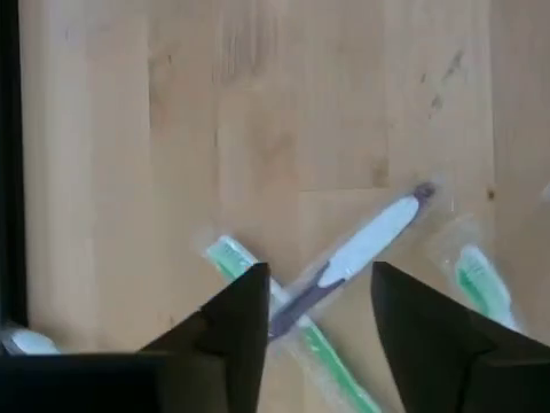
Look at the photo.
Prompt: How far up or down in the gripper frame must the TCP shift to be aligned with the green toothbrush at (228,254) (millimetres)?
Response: down 40 millimetres

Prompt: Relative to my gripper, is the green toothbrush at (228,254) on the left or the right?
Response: left

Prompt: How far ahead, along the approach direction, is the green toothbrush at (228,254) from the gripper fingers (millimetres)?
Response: approx. 93 millimetres

